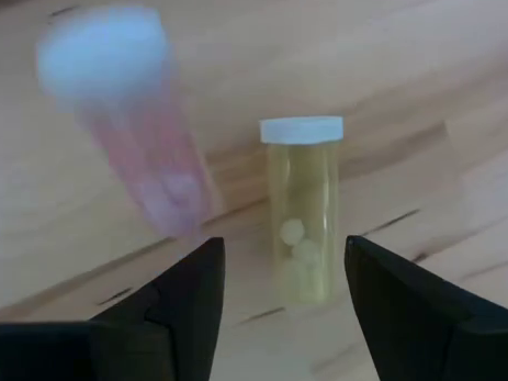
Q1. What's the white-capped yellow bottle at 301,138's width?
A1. The real-world width of the white-capped yellow bottle at 301,138 is close to 2.6 cm.

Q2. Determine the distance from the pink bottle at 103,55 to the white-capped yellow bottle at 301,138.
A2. Measured point to point, the pink bottle at 103,55 and the white-capped yellow bottle at 301,138 are 6.9 cm apart.

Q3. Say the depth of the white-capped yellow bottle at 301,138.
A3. The camera sees the white-capped yellow bottle at 301,138 at a depth of 11.0 cm.

